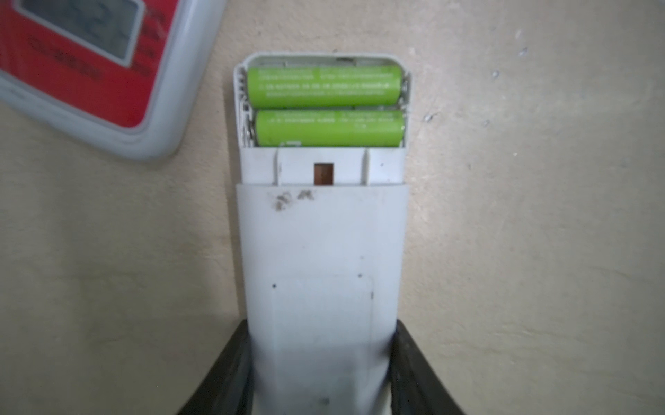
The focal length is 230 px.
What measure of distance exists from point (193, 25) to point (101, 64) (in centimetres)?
2.6

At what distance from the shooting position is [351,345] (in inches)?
3.03

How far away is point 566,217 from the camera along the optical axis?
3.64 inches

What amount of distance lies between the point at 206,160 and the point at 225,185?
0.033 ft

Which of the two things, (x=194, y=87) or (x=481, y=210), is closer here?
(x=194, y=87)

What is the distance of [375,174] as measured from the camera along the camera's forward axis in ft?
0.226

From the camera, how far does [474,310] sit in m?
0.100

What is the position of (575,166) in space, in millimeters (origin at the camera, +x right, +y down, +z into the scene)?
(97, -12, 88)

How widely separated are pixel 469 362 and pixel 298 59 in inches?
5.40

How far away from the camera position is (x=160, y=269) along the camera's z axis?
0.090 meters

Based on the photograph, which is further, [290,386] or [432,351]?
[432,351]

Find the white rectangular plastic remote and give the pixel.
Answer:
(324, 233)

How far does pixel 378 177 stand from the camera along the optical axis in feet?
0.227

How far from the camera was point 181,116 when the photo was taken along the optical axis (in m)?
0.070

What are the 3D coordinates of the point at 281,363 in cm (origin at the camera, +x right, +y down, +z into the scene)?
(-1.3, 5.0, 7.7)

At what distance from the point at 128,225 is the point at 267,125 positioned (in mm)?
66

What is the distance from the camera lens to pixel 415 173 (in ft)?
0.284
